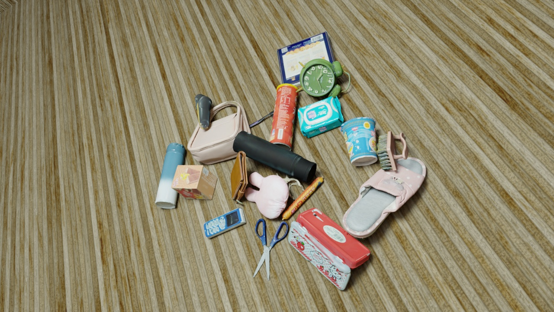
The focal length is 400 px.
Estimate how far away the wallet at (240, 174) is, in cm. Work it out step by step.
Edges: (239, 151), (242, 204)
Physical span across the line of sight: about 15.3 cm
Apparent span = sqrt((242 - 239)^2 + (204 - 151)^2) = 53 px
Distance = focal length * physical span / apparent span = 400 * 15.3 / 53 = 115.5 cm
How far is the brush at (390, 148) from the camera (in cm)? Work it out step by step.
Edges: (389, 131), (389, 171)
Physical span across the line of sight: about 10.2 cm
Apparent span = 171 - 131 = 40 px
Distance = focal length * physical span / apparent span = 400 * 10.2 / 40 = 102.0 cm
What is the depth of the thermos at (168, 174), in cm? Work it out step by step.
Edges: (176, 142), (164, 208)
Physical span across the line of sight: about 21.7 cm
Apparent span = sqrt((176 - 164)^2 + (208 - 142)^2) = 67 px
Distance = focal length * physical span / apparent span = 400 * 21.7 / 67 = 129.6 cm
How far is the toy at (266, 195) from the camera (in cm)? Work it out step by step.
Edges: (270, 175), (270, 219)
Physical span across the line of sight: about 12.4 cm
Apparent span = 219 - 175 = 44 px
Distance = focal length * physical span / apparent span = 400 * 12.4 / 44 = 112.7 cm
